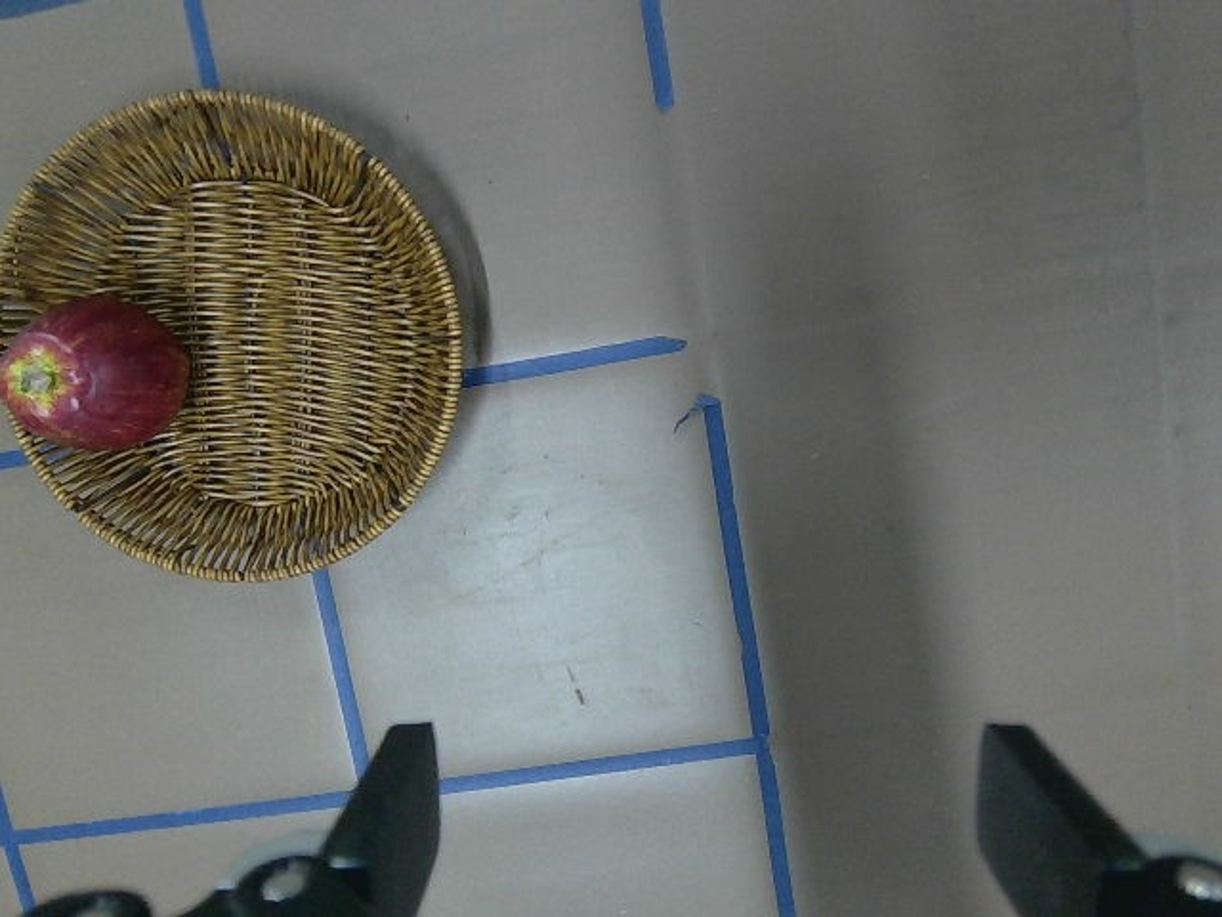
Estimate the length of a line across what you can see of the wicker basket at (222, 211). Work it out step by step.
Physical size ≈ 24.4 cm
Opposite edges: (231, 94), (231, 579)
Size in pixels = 579 − 94 = 485 px
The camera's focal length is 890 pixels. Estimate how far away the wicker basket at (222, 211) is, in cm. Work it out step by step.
Distance from the camera = focal length × physical size / size in pixels = 890 × 24.4 / 485 = 44.8 cm
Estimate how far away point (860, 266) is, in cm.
46.5
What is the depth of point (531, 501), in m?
0.493
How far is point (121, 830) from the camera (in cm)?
53.7
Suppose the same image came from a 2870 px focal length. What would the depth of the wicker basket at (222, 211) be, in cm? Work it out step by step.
Distance from the camera = focal length × physical size / size in pixels = 2870 × 24.4 / 485 = 144.4 cm
